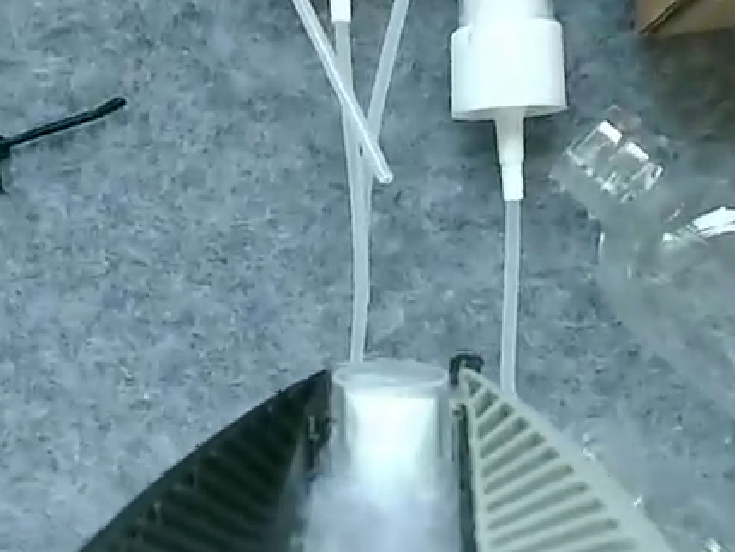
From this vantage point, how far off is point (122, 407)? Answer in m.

0.190 metres

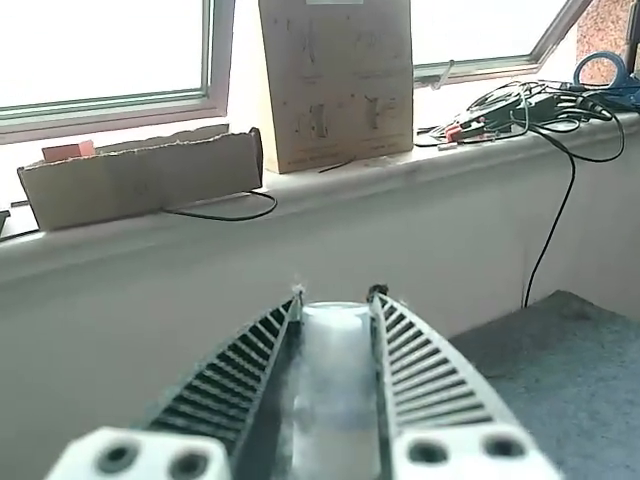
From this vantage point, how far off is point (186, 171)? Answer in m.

0.371 metres

